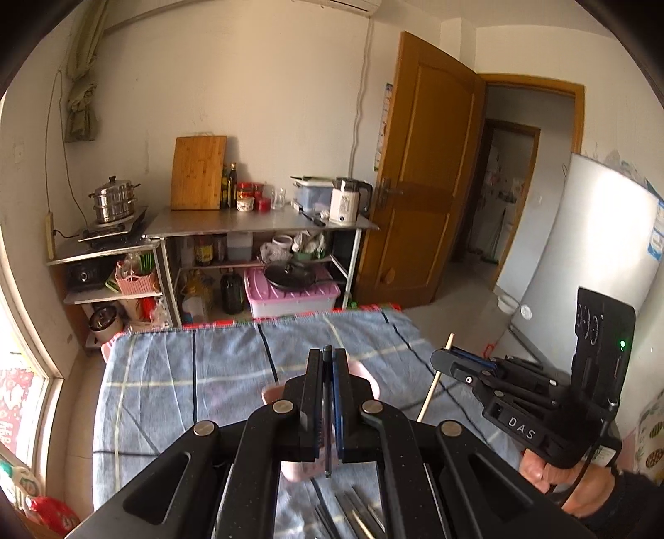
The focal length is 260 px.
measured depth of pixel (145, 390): 0.372m
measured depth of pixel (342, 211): 1.246m
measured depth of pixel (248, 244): 1.459m
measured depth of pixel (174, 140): 1.078m
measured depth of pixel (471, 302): 2.273m
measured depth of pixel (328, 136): 1.400m
